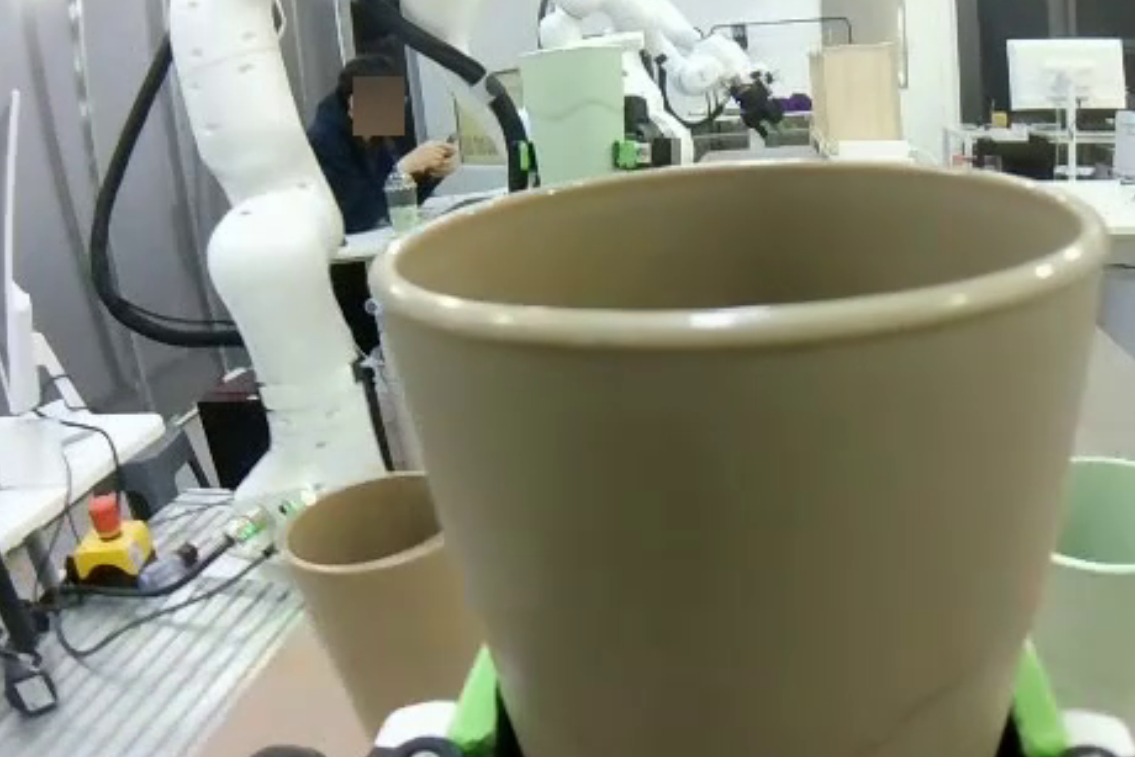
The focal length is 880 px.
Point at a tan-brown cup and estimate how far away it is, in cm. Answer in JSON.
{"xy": [741, 413], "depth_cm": 5.9}
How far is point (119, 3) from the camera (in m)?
2.94
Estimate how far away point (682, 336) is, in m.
0.06
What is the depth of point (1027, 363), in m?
0.06
